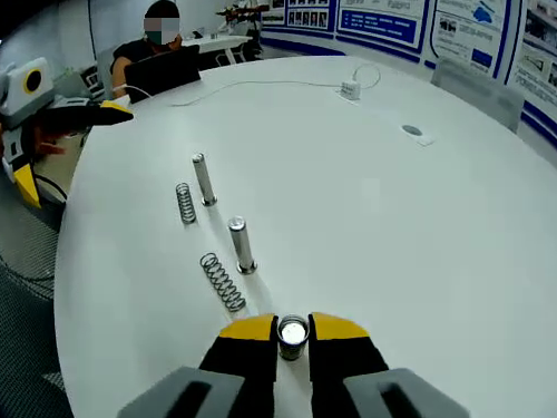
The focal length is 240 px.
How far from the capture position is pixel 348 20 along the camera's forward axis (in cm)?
196.1

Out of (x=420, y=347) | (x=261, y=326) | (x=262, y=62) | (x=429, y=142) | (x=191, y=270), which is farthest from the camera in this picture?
(x=262, y=62)

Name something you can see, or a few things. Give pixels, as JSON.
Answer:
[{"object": "end pin", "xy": [292, 338]}]

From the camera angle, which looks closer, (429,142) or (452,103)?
(429,142)

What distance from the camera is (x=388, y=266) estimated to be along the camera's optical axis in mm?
186

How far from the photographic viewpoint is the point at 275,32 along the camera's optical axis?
10.567ft

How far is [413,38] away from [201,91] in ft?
6.979

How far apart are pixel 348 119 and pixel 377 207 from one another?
0.721 feet

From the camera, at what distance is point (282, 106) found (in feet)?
1.392

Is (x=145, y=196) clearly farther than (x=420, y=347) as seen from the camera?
Yes

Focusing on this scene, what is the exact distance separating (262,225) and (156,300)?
120 millimetres

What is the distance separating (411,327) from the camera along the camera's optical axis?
0.146 metres

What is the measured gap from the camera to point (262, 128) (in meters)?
0.359

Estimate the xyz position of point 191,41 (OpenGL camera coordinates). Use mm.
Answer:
(-1109, 2014, -2174)

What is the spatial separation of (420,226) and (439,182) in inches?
4.13

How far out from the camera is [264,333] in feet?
0.275

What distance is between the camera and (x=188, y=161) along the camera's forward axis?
301 millimetres

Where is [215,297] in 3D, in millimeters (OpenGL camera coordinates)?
(-51, -70, -172)
